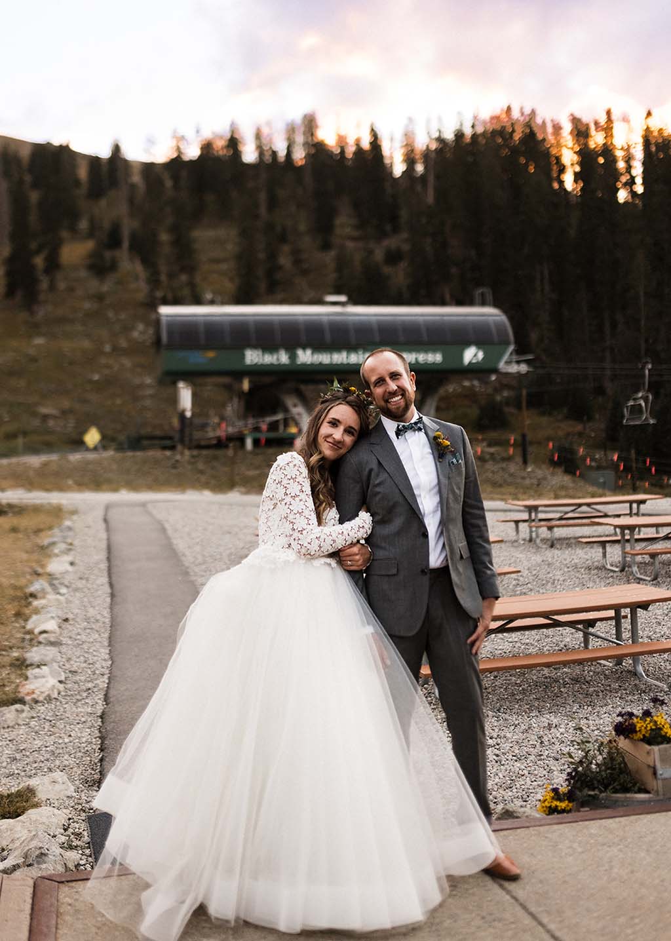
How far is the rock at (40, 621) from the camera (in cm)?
960.9
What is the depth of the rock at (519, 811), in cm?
429.7
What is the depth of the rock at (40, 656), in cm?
806.2
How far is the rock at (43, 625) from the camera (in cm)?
921.1
